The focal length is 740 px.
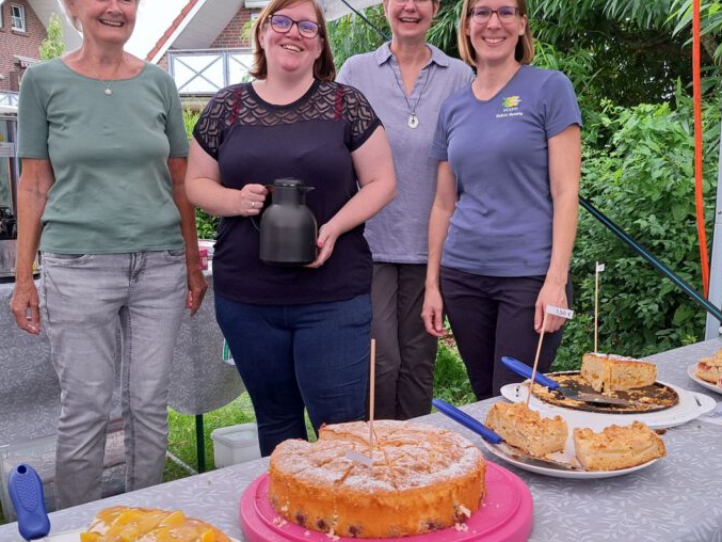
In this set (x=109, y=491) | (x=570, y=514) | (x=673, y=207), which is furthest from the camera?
(x=673, y=207)

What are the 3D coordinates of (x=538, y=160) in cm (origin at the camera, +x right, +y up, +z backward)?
(51, 31, -212)

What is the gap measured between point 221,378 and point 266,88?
1.66 meters

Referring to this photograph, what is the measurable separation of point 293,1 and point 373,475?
1450mm

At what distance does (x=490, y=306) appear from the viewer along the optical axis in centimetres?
223

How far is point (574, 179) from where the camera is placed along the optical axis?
2.10 m

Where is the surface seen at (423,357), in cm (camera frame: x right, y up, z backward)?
(24, -33, -276)

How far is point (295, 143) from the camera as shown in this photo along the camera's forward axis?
6.54 ft

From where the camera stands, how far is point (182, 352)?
3.33 m

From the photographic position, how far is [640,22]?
568 cm

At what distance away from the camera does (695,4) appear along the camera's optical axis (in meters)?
2.94

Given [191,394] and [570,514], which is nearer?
[570,514]

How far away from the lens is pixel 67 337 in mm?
2175

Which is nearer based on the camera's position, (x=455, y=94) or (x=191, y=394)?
(x=455, y=94)

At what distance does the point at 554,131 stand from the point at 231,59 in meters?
14.0

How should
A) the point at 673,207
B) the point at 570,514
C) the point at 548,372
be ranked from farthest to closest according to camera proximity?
the point at 673,207, the point at 548,372, the point at 570,514

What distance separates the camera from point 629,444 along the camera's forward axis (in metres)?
1.22

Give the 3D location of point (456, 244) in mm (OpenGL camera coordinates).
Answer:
(290, 78, -2229)

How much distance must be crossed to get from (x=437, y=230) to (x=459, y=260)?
154mm

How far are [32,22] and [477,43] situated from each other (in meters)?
23.9

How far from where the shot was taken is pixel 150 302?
2.26m

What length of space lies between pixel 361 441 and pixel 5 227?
2.11 metres

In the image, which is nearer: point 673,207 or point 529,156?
point 529,156
